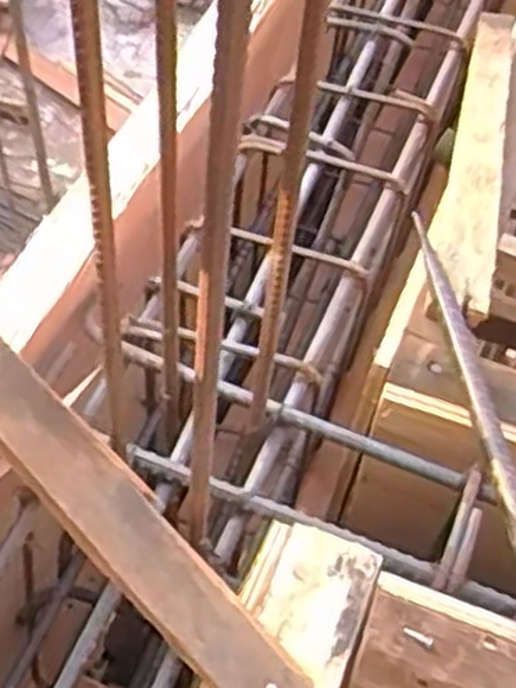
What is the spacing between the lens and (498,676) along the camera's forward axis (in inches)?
19.53

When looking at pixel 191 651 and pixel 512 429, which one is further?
pixel 512 429

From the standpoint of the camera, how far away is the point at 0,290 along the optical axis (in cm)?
62.0

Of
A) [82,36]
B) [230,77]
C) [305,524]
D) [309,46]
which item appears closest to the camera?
[230,77]

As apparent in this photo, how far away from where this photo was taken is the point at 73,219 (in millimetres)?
610

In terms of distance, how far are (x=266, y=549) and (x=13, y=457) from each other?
0.15m

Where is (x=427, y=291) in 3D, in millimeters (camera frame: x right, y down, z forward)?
(116, -36, 627)

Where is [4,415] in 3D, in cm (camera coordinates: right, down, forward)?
(-14.0, 3.9, 52.2)

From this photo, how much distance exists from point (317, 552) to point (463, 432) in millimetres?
127

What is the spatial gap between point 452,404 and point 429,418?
0.02m

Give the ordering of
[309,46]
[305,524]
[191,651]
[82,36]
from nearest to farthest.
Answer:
1. [82,36]
2. [309,46]
3. [191,651]
4. [305,524]

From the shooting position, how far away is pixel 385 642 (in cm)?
50.7

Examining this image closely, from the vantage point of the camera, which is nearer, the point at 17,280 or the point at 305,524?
the point at 305,524

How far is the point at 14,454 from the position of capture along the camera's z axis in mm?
516

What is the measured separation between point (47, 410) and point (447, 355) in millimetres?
261

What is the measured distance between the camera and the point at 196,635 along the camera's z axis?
0.48 meters

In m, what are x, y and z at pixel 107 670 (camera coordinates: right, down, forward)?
(-0.138, 0.299, 0.889)

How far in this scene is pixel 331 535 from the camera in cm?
54.6

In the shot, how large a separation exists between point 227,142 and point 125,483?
0.27m

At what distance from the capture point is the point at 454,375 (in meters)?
0.61

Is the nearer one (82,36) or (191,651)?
(82,36)

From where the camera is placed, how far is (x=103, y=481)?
1.678 feet

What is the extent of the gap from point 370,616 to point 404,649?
0.02 m
